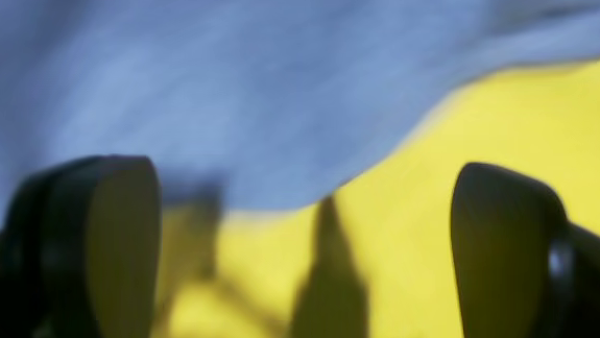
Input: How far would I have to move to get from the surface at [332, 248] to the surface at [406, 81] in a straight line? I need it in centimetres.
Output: Straight line: 7 centimetres.
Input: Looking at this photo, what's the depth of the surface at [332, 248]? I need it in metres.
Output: The surface at [332, 248] sits about 0.22 metres away.
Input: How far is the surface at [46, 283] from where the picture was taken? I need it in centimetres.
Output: That's 8 centimetres.
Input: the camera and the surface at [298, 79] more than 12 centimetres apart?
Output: yes
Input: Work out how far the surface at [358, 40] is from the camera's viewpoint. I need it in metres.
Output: Maybe 0.21 metres.
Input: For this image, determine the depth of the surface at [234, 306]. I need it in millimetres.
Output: It's 221 millimetres away.
